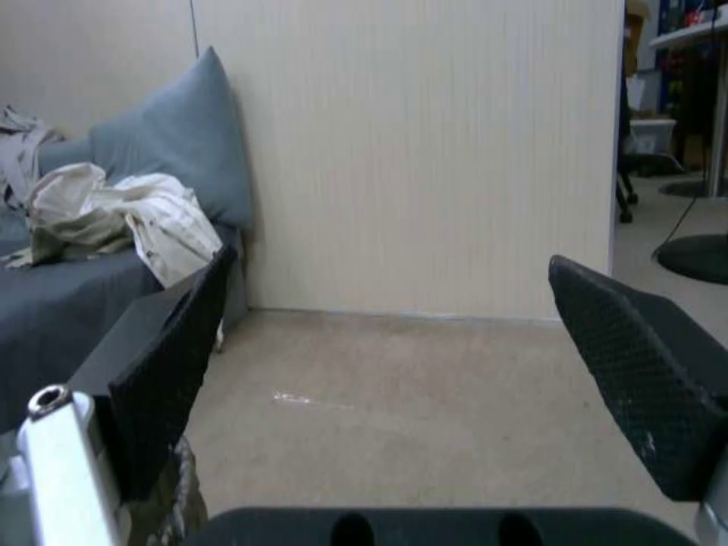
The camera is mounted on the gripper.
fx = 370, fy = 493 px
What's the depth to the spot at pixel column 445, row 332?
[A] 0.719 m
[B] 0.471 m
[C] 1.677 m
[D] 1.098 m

[D] 1.098 m

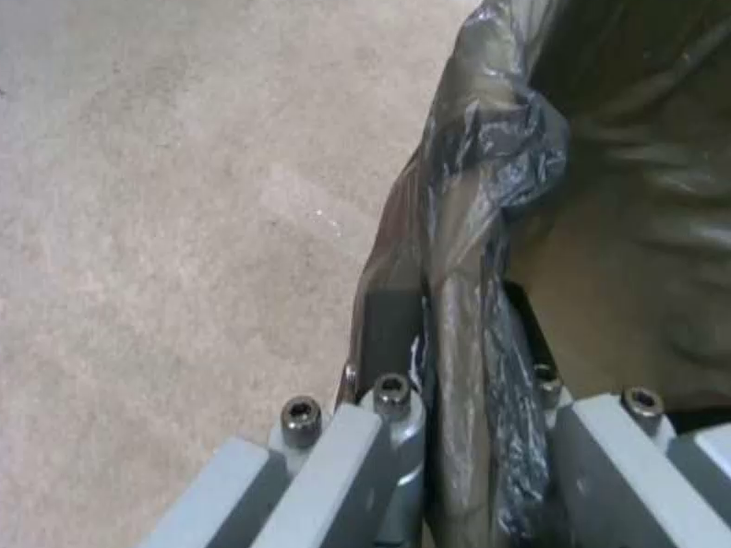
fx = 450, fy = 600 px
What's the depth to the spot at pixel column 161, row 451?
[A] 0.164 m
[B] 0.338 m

[B] 0.338 m

